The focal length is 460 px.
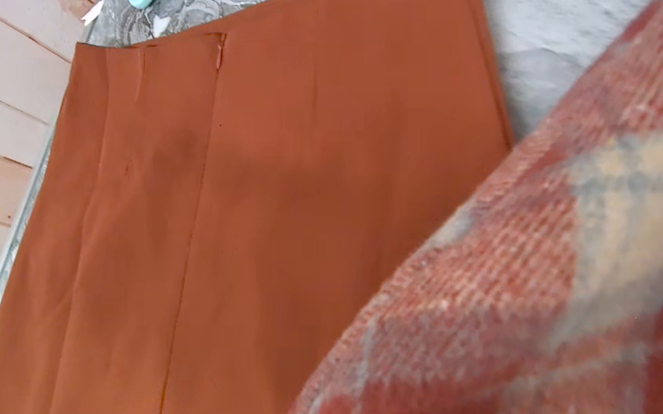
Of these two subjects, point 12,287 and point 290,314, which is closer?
point 290,314

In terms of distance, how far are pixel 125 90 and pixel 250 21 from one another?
0.125 m

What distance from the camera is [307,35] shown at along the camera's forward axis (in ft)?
0.937

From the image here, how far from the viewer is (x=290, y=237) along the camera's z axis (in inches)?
10.02

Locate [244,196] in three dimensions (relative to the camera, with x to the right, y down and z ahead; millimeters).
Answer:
(-54, -5, 279)

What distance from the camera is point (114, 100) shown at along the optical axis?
372 millimetres

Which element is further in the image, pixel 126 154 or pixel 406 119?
pixel 126 154

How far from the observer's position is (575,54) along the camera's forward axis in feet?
0.680

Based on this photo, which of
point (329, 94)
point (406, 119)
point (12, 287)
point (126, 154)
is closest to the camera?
point (406, 119)

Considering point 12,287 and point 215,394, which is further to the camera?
point 12,287

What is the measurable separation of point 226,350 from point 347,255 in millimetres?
91

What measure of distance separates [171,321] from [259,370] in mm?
78

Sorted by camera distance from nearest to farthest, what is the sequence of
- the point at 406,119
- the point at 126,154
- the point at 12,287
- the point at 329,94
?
the point at 406,119 < the point at 329,94 < the point at 126,154 < the point at 12,287

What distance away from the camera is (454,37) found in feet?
0.760

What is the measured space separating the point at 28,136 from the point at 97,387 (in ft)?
0.922

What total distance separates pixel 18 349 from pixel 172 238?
0.626ft

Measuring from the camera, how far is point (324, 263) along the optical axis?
0.786 feet

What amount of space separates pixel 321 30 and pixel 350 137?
7.1 centimetres

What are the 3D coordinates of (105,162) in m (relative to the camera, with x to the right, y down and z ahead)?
(-0.179, -0.031, 0.361)

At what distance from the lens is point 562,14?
0.215 m

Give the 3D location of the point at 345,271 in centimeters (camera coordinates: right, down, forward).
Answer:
(0.7, 3.2, 23.2)

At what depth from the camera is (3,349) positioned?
379 mm

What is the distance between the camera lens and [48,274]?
37.0cm
